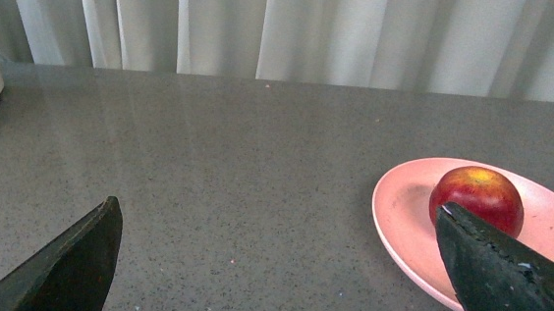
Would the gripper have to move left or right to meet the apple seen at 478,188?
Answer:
Right.
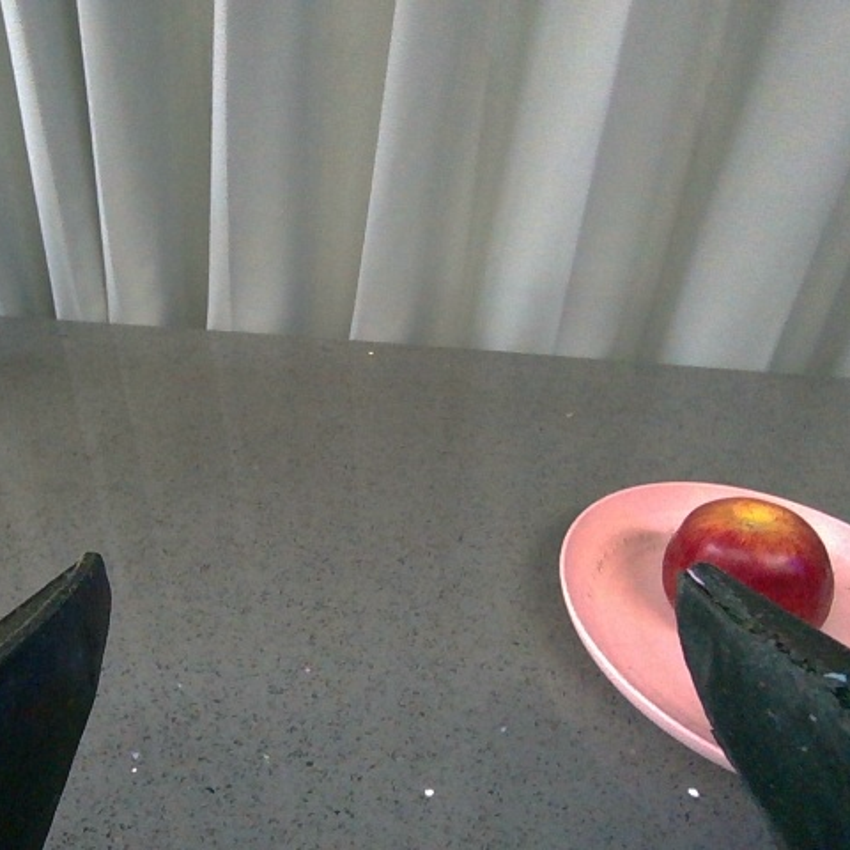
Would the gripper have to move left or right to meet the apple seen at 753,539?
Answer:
Right.
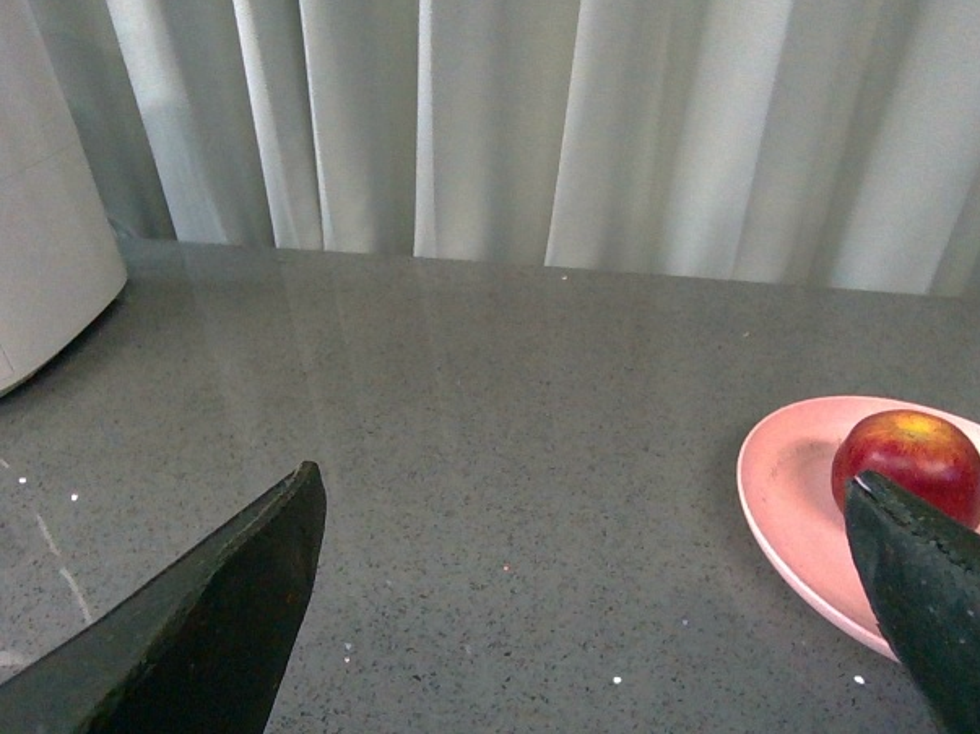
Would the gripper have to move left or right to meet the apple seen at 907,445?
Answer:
Right.
